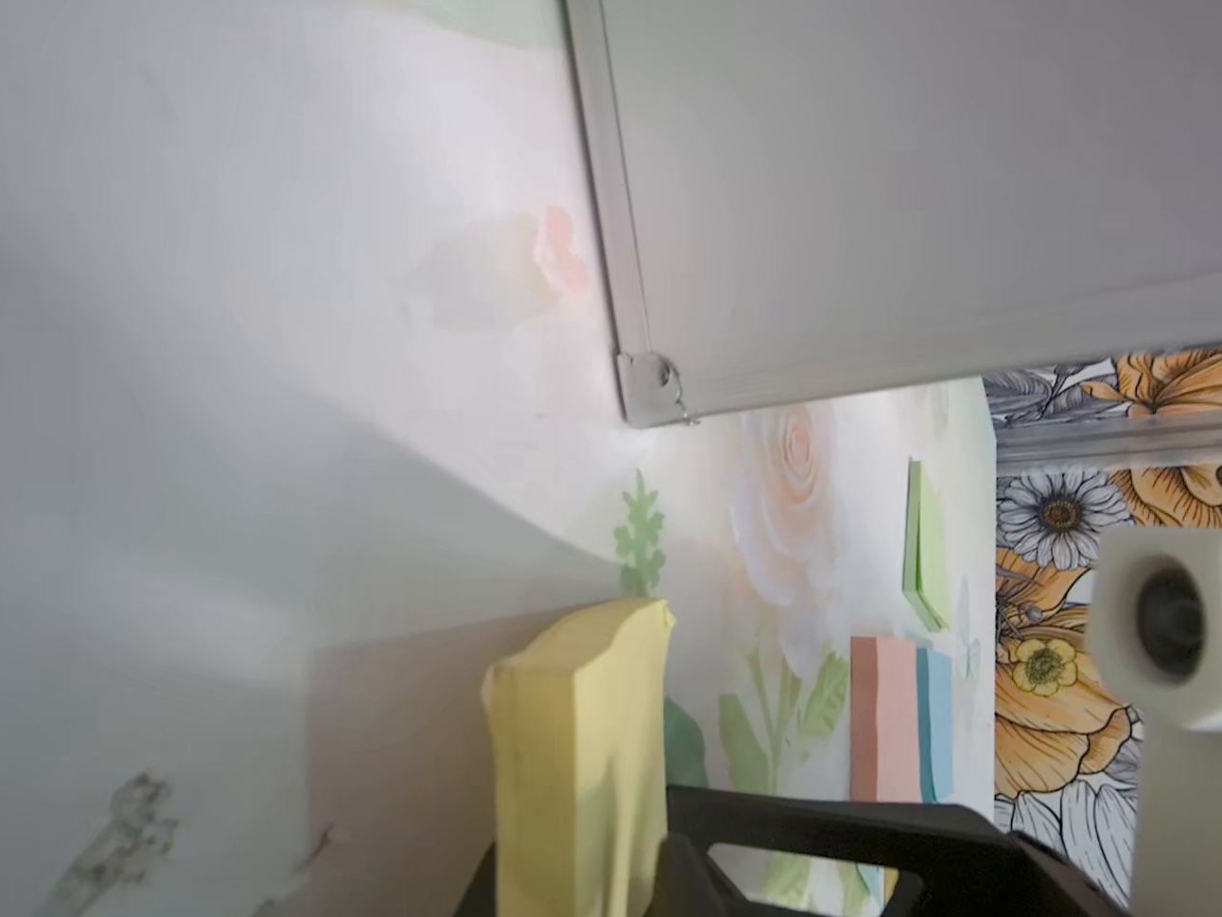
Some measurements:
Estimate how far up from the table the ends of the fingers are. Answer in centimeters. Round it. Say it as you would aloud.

two centimetres

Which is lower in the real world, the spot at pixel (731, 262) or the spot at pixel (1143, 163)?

the spot at pixel (731, 262)

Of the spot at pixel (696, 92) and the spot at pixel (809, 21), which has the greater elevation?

the spot at pixel (809, 21)

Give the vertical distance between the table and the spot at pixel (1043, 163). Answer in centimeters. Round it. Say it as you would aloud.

eight centimetres

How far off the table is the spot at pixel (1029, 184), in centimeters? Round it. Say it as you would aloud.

eight centimetres

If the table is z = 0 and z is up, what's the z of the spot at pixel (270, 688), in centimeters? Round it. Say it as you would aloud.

zero centimetres

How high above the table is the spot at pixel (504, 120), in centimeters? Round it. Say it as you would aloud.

zero centimetres

